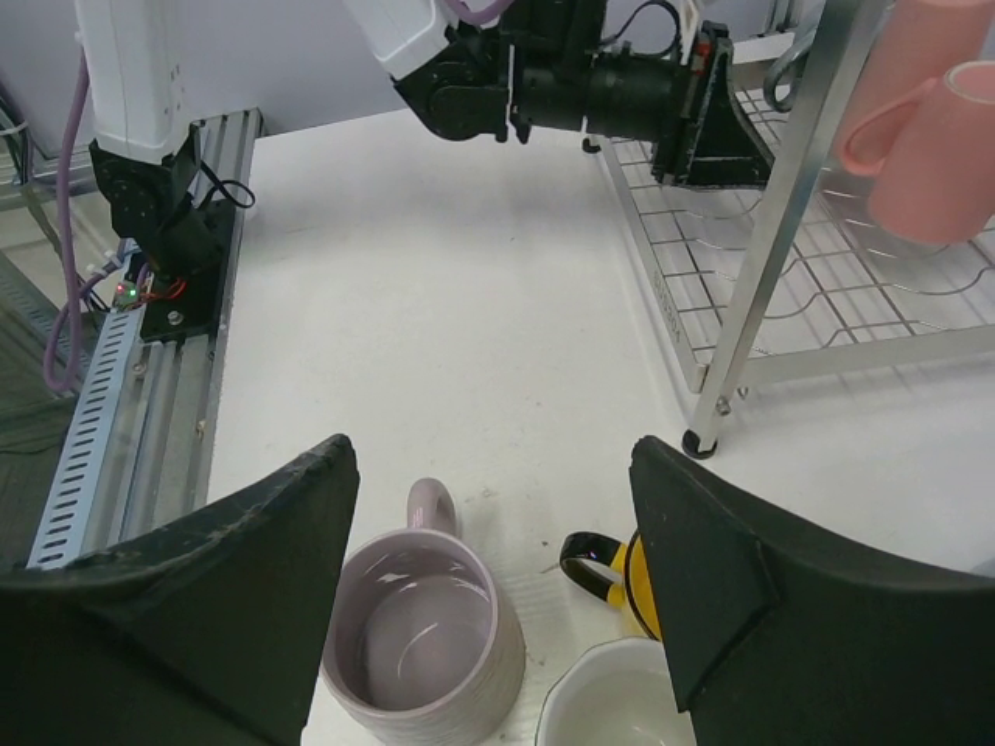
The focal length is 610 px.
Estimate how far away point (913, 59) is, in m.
0.44
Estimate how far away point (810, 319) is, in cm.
48.2
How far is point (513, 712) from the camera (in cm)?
33.3
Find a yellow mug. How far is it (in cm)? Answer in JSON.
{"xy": [585, 550], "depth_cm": 31.0}
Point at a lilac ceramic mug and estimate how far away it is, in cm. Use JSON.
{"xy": [423, 661], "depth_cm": 35.1}
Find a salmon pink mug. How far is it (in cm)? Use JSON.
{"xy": [927, 143], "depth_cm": 41.4}
